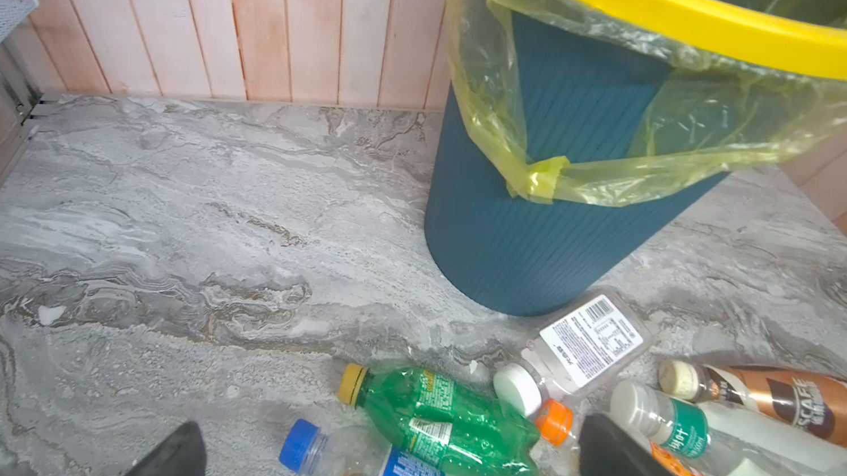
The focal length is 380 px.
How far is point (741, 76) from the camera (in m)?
0.16
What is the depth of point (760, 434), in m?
0.32
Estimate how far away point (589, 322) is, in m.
0.36
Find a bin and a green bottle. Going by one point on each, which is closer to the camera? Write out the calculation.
Bin: at (672, 35), depth ≈ 15.7 cm
Green bottle: at (465, 431), depth ≈ 28.8 cm
Comparison: 15.7 < 28.8
Closer: bin
